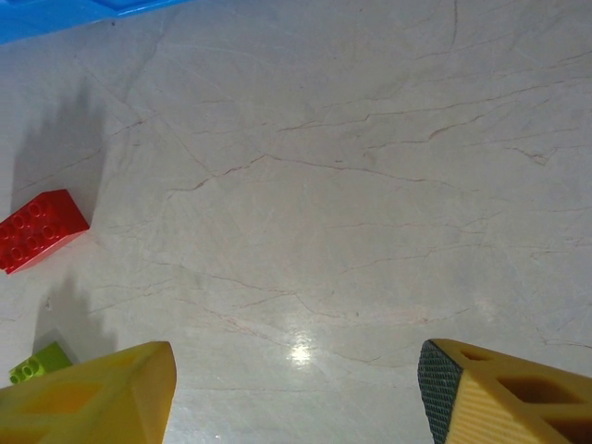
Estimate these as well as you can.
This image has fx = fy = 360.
[request] The gripper won't move. Which way, right or left in this image, does the lime-green lego at (50, 360) have to travel to get in line with it?
[reply] right
[request] Is the red lego at (50, 221) within a 0.5 m straight-line reach from the fingertips of the gripper?
[reply] yes
[request] Assuming the red lego at (50, 221) stays put, should the lime-green lego at (50, 360) be carried down or up in the picture to reach it?
[reply] up
